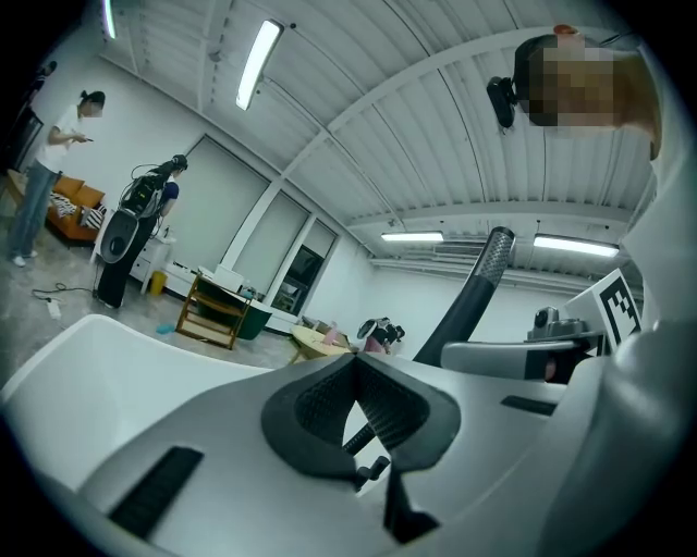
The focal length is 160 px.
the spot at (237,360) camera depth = 1.47 m
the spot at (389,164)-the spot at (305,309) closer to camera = the spot at (389,164)
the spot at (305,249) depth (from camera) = 3.27 m
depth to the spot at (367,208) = 2.83 m
